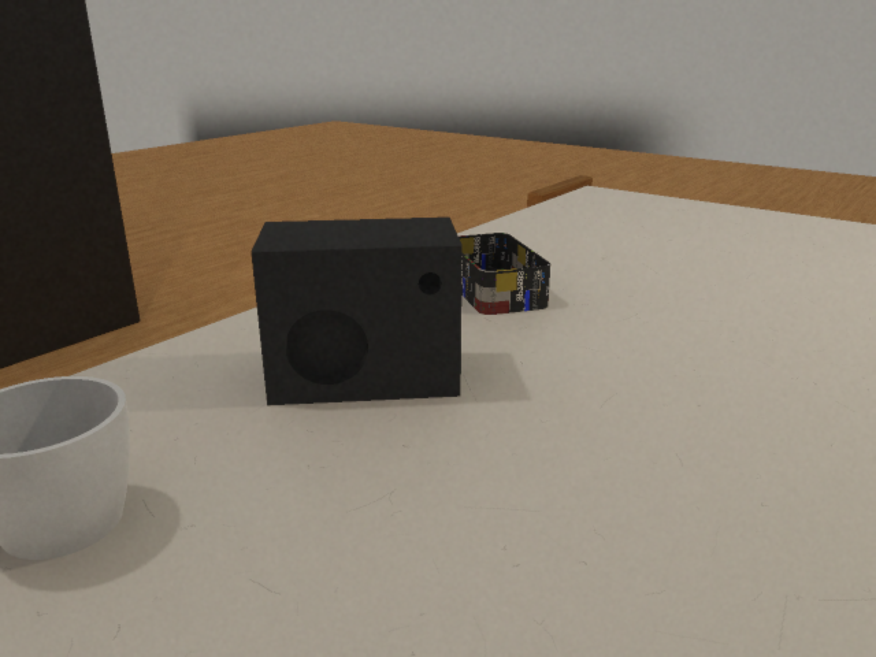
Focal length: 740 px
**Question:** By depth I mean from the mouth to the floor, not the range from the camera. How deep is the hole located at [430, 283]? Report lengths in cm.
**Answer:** 1.1 centimeters

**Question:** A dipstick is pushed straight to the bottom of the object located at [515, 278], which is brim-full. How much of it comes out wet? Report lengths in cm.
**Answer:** 3.3 centimeters

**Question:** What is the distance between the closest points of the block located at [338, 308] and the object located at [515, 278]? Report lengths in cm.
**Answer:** 7.7 centimeters

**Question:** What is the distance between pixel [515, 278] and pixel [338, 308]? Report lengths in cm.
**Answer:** 18.9 centimeters

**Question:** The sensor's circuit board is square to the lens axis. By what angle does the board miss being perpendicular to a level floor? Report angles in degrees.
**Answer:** 23°

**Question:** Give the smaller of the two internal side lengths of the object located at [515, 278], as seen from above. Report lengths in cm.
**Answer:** 5.6 centimeters

